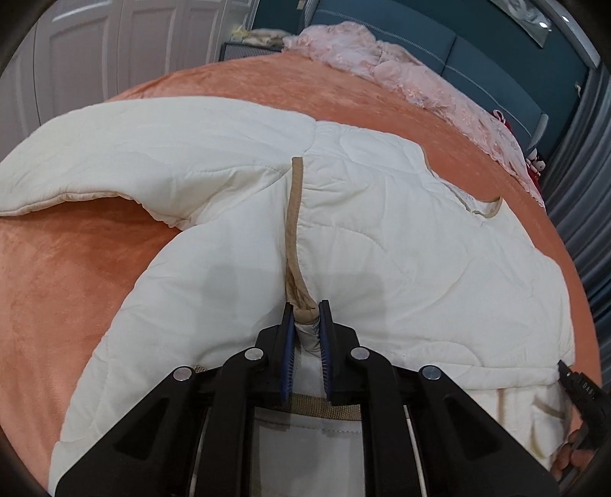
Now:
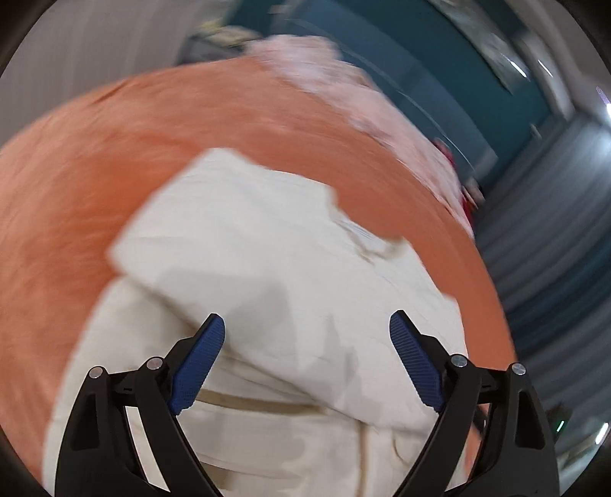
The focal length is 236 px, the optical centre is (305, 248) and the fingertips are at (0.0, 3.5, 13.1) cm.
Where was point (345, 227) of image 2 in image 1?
[449, 187]
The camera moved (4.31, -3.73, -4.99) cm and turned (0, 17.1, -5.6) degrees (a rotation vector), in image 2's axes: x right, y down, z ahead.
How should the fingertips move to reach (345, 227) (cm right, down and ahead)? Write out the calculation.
In image 1: (449, 187)
Lens distortion: too large to triangulate
Depth by eye ≈ 36.1 cm
Right of the camera ≈ 6.2 cm
Down from the camera ≈ -3.4 cm
Offset = (right, down, depth) - fingertips = (6.2, -3.4, 36.1) - (0.0, 3.5, 13.1) = (6.2, -6.9, 23.0) cm
Would the fingertips close on that exact spot? no
